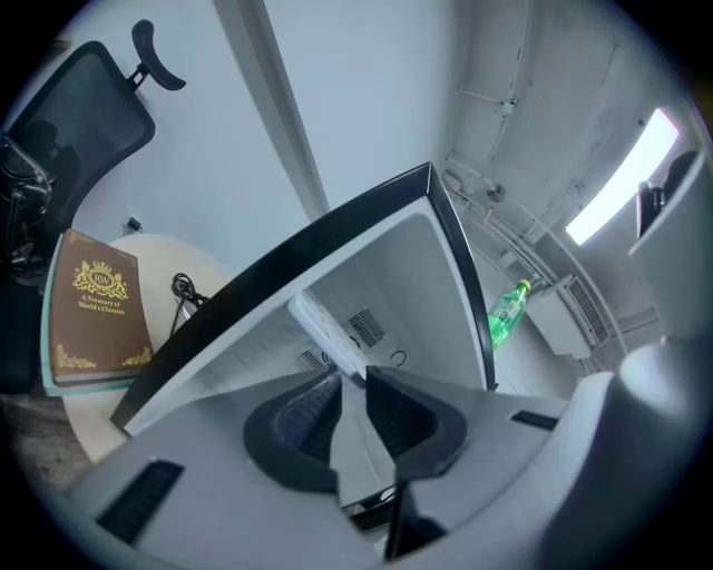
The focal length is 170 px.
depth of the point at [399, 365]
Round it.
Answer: ~38 centimeters
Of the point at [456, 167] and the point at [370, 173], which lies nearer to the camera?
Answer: the point at [370, 173]
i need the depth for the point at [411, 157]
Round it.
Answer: ~117 centimeters
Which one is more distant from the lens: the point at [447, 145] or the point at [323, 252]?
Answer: the point at [447, 145]
